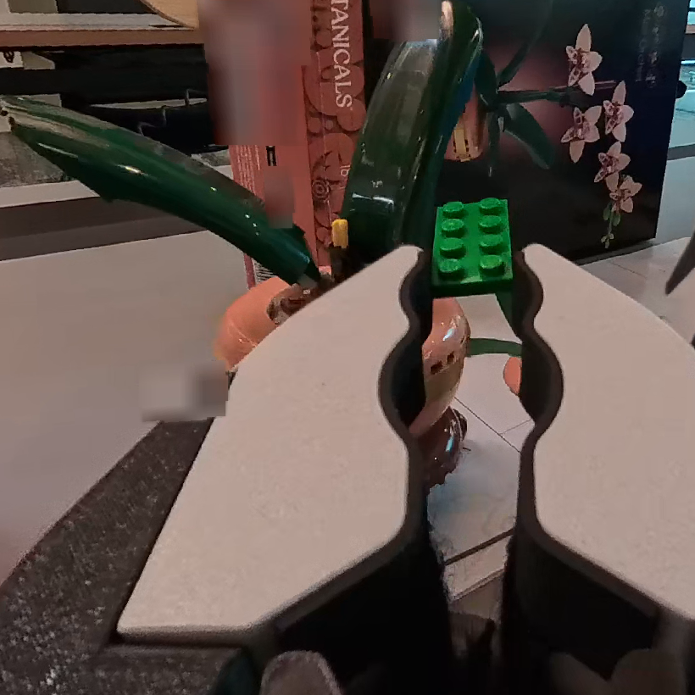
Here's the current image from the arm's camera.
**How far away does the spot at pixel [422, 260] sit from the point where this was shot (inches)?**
5 in.

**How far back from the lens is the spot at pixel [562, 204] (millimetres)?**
415 mm.

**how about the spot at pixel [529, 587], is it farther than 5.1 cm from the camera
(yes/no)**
Yes.

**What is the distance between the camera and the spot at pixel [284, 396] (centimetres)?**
9 cm.

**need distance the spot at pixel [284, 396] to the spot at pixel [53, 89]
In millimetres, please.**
1898 mm.

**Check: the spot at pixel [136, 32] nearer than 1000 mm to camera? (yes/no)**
No.

